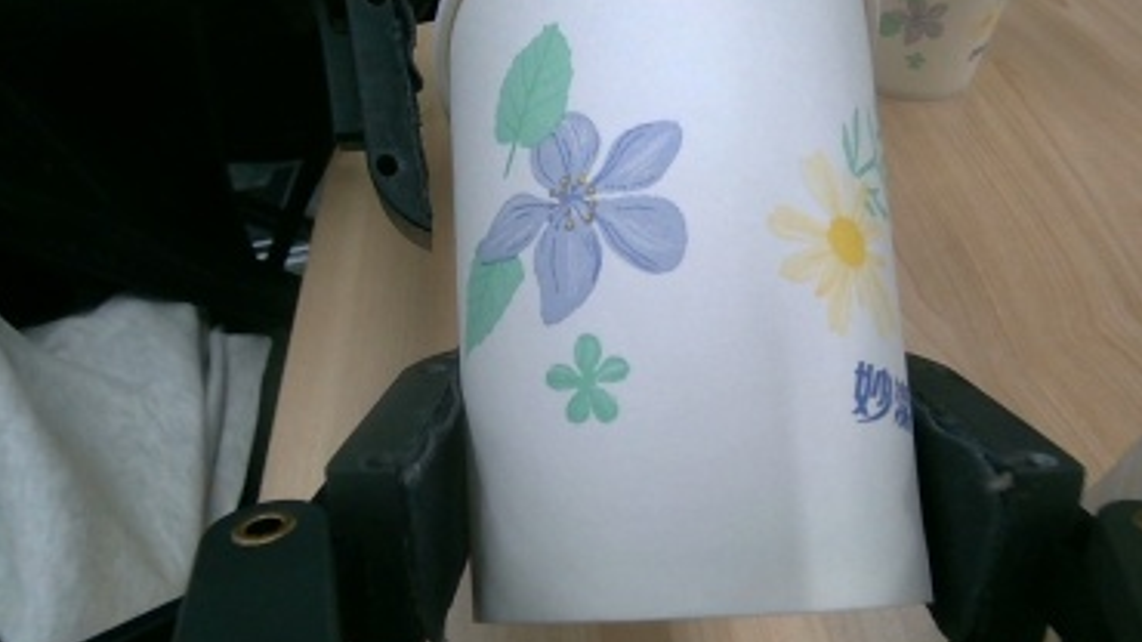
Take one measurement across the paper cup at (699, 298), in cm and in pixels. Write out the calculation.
True size ≈ 5.4 cm
Endpoints: (461, 313), (895, 286)
Size in pixels = √((895 − 461)² + (313 − 286)²) = 435 px
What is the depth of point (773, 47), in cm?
7.7
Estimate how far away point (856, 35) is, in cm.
8.5
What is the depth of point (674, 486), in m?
0.072
